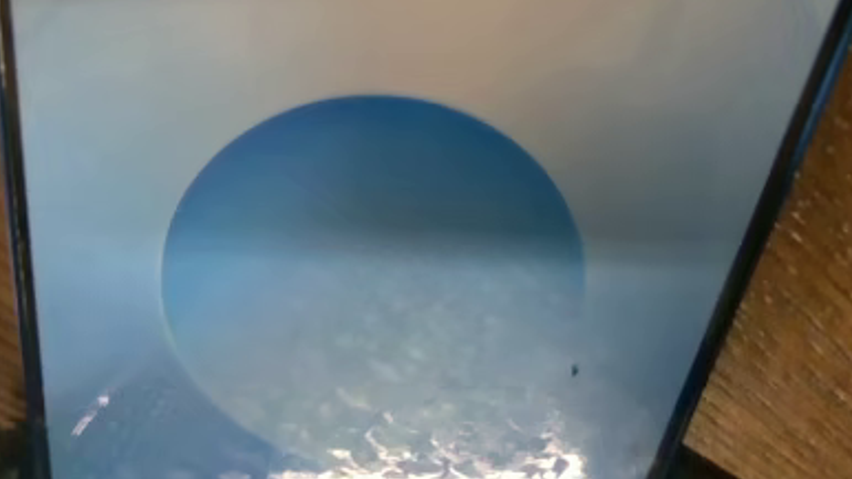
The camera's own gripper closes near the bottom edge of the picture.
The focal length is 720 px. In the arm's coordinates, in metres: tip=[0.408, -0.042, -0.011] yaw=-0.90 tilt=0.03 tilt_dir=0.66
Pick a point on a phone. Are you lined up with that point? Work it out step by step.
Phone: at (413, 60)
Spot straight below the gripper: (348, 473)
Gap right in the picture ≈ 0.006 m
Gap up in the picture ≈ 0.057 m
Picture right, in the arm's axes = (cos(yaw), sin(yaw)) = (cos(-0.90), sin(-0.90)) = (0.622, -0.783)
Picture up, in the arm's axes = (-sin(yaw), cos(yaw)) = (0.783, 0.622)
Move = gap right · picture right + gap up · picture up = 0.006 · (0.622, -0.783) + 0.057 · (0.783, 0.622) = (0.048, 0.031) m
New position = tip + move = (0.408, -0.042) + (0.048, 0.031) = (0.456, -0.011) m
Length of the move = √(0.048² + 0.031²) = 0.057 m
Lined up (within 0.02 m)? 0.057 ≥ 0.02, so no
